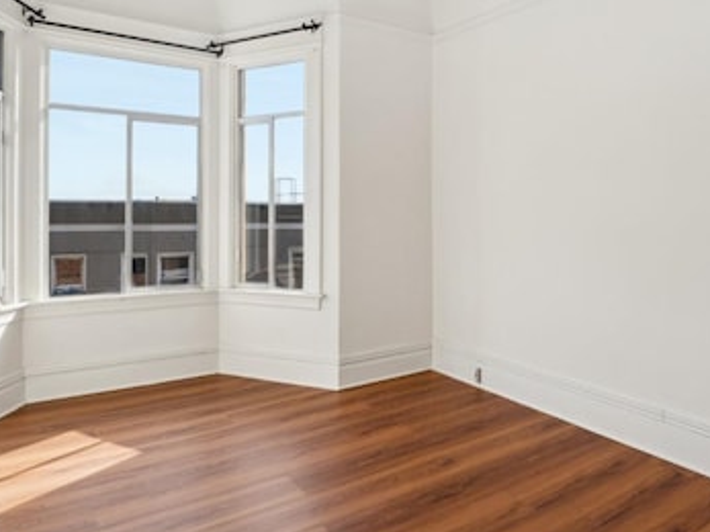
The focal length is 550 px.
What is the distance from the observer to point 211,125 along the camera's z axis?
15.4ft

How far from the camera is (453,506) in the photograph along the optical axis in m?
2.64

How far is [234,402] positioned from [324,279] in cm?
107

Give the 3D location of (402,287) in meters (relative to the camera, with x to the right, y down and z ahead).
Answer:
(0.41, 0.16, 4.55)

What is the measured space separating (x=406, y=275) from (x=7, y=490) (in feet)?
9.18

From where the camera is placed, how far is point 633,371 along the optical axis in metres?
3.14

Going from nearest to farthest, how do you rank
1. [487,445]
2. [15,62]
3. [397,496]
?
1. [397,496]
2. [487,445]
3. [15,62]

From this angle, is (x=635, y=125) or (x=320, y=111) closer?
(x=635, y=125)

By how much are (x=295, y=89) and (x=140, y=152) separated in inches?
52.9

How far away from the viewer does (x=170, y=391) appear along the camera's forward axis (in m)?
4.43

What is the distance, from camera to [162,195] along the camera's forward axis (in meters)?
4.66

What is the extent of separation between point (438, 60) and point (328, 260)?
191cm

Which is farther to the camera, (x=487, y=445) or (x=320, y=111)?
(x=320, y=111)

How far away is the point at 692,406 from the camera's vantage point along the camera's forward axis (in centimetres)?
285

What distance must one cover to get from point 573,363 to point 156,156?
3.56 metres

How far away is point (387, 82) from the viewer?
431 cm

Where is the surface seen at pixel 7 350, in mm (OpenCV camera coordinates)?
(-2307, 538, 4063)

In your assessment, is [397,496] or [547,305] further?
[547,305]

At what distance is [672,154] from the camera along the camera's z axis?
2.82 metres

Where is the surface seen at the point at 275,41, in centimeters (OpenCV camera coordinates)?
(-63, -181, 434)

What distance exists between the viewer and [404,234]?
4517 mm

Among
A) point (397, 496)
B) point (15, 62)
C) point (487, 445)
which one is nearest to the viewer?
point (397, 496)

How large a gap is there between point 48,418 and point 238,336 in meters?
1.38
